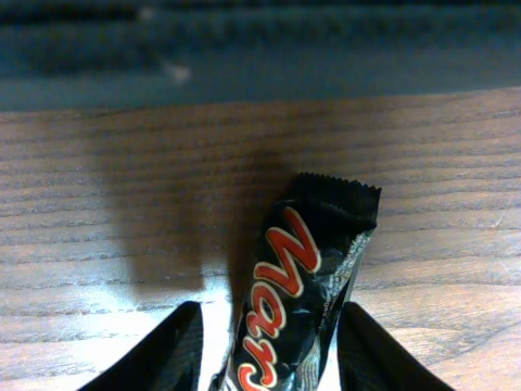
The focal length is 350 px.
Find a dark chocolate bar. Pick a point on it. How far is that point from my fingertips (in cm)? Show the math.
Where the fingertips would meet: pixel (263, 320), depth: about 9.5 cm
Dark chocolate bar: pixel (319, 224), depth: about 8.3 cm
Forward = object depth - fingertip depth = 8.3 - 9.5 = -1.2 cm
Right of the fingertips: about 1.3 cm
Down from the fingertips: about -2.7 cm
Straight-line distance = sqrt(forward^2 + right^2 + down^2) = sqrt((-1.2)^2 + 1.3^2 + (-2.7)^2) = 3.2 cm
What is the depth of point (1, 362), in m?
0.106
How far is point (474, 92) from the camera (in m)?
0.101
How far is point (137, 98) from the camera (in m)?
0.093
